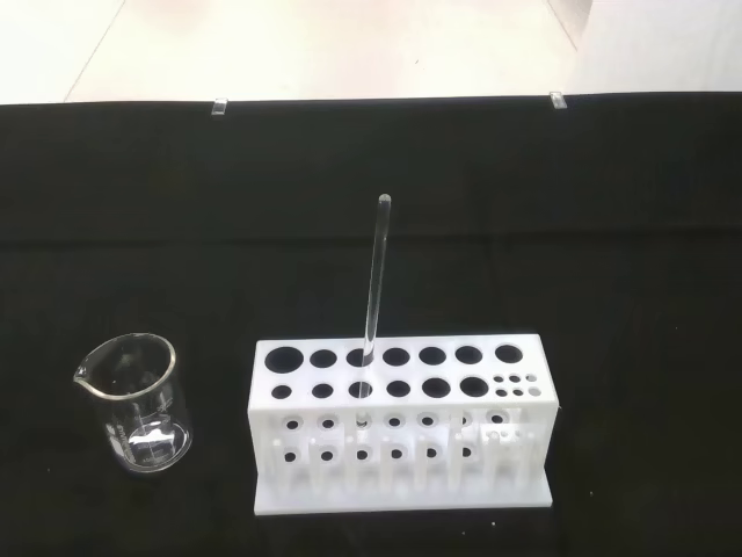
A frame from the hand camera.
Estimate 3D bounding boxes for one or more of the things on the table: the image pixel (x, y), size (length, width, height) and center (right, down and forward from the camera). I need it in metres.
1. white test tube rack: [459, 421], [0.224, 0.098, 0.090], [0.023, 0.114, 0.558] m
2. glass beaker: [131, 381], [0.071, 0.067, 0.098], [-0.183, 0.100, 0.568] m

